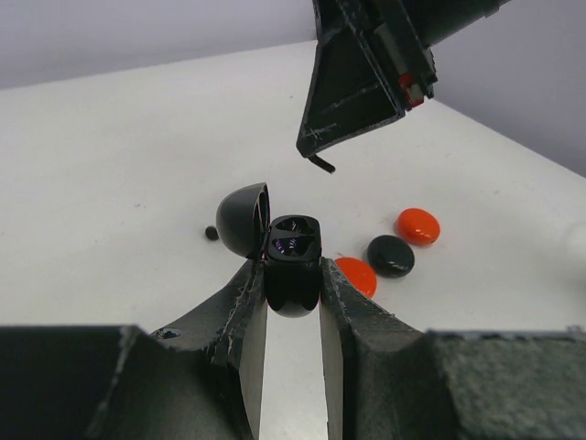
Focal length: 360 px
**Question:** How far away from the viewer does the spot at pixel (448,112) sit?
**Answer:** ~27.1 inches.

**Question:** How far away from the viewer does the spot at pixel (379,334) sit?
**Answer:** ~2.9 inches.

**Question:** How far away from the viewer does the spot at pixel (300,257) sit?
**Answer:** ~4.8 inches.

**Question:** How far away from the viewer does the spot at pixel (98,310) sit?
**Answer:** ~11.1 inches.

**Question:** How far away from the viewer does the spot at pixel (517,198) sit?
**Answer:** ~20.2 inches.

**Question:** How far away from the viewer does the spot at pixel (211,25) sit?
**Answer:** ~25.9 inches.

